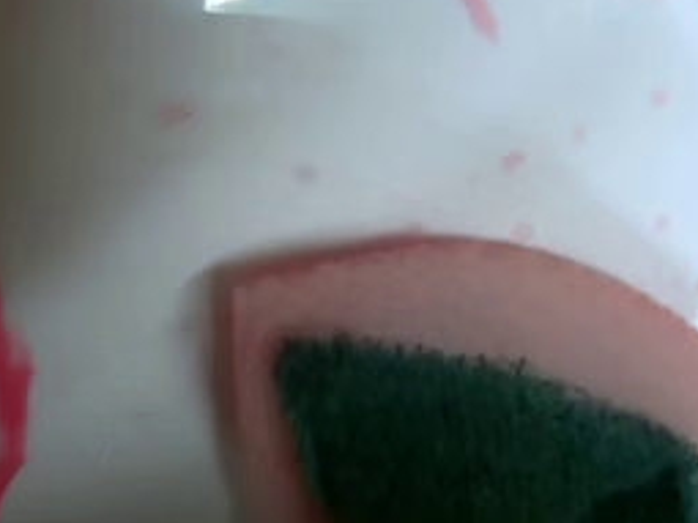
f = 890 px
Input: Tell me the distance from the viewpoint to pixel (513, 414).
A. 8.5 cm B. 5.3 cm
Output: A
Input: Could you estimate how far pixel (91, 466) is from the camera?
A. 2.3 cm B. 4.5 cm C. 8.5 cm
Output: C
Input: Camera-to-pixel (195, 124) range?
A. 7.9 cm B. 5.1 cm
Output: A
